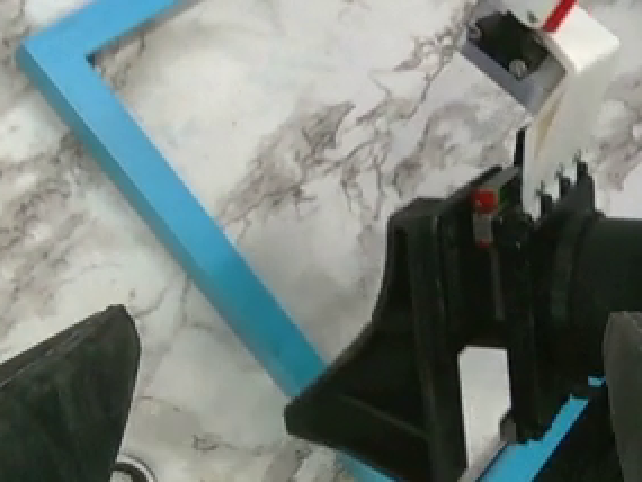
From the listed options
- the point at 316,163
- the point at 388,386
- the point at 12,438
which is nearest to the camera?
the point at 12,438

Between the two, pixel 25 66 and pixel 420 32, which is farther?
pixel 420 32

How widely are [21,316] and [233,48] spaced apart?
17.7cm

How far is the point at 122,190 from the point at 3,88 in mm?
70

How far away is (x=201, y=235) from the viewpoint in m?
0.43

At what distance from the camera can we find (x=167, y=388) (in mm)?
426

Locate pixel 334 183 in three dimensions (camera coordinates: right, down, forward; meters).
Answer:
(0.008, -0.032, 0.489)

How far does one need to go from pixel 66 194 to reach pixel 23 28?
83 millimetres

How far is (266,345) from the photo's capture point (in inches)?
16.97

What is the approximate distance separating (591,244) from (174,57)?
0.844ft

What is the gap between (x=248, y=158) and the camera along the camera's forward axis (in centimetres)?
46.9

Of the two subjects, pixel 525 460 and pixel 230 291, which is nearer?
pixel 230 291

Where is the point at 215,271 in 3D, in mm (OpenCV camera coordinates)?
(-49, 14, 427)

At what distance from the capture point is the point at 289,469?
44.3 centimetres

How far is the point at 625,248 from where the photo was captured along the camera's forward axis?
28.1cm

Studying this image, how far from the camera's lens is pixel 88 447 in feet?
0.43

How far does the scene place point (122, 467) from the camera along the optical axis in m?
0.40

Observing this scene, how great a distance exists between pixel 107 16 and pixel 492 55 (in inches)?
8.54

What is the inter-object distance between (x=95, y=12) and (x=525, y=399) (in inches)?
10.71

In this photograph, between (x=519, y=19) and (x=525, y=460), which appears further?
(x=525, y=460)

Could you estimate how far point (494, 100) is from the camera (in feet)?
1.82

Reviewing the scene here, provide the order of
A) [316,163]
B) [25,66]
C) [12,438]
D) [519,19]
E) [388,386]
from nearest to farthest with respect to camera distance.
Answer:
[12,438] < [519,19] < [388,386] < [25,66] < [316,163]

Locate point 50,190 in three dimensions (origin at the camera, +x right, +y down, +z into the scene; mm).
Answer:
(-124, -24, 421)
